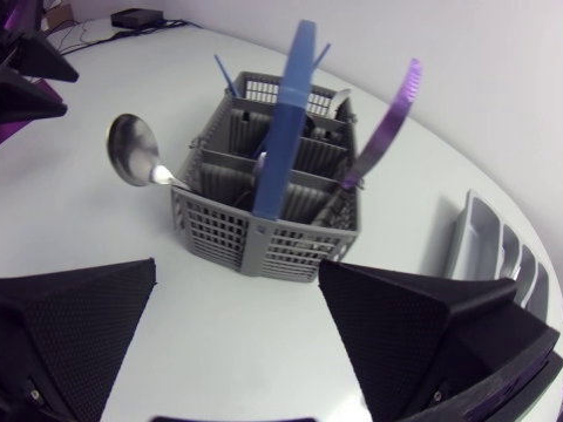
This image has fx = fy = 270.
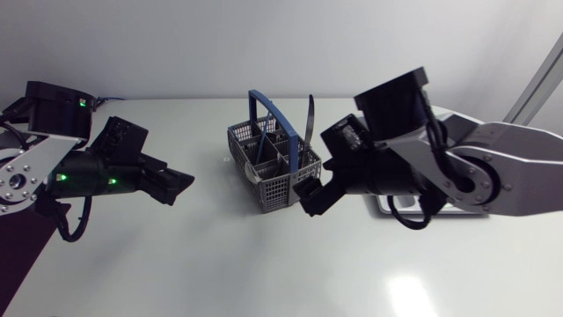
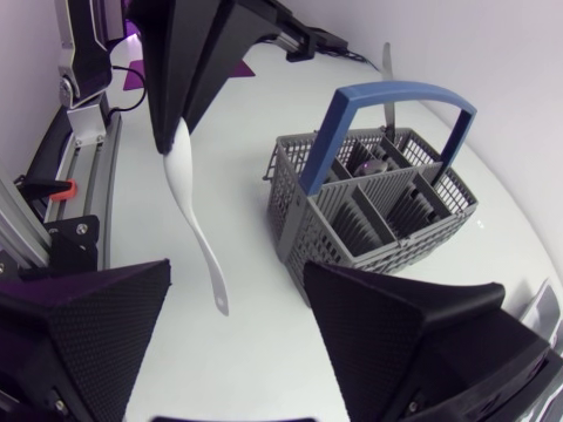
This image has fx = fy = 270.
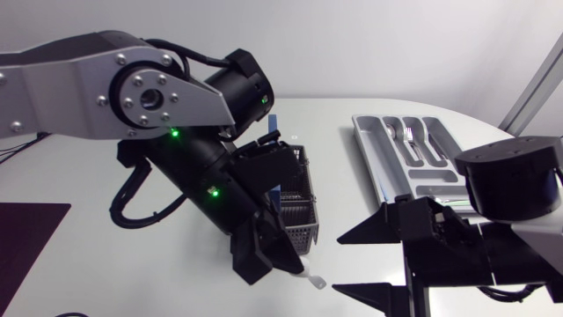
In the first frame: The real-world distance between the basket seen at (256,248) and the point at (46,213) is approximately 0.31 m.
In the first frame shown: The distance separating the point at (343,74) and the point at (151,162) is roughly 0.59 m.
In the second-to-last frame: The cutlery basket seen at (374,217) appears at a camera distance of 0.23 m.
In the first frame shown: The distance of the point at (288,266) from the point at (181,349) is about 0.14 m.
